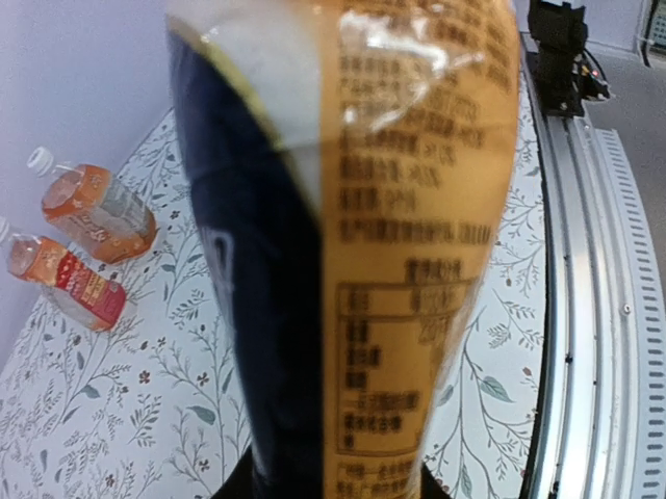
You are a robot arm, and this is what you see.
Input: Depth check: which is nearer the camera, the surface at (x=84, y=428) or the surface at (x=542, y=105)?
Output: The surface at (x=84, y=428)
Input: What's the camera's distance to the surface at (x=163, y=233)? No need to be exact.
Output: 46 cm
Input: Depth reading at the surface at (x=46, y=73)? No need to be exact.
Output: 43 cm
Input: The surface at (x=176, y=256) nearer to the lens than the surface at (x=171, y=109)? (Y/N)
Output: Y
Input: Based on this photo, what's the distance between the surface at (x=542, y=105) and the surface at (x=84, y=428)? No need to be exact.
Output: 74 cm
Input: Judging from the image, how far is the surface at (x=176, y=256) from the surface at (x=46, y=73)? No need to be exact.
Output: 43 cm
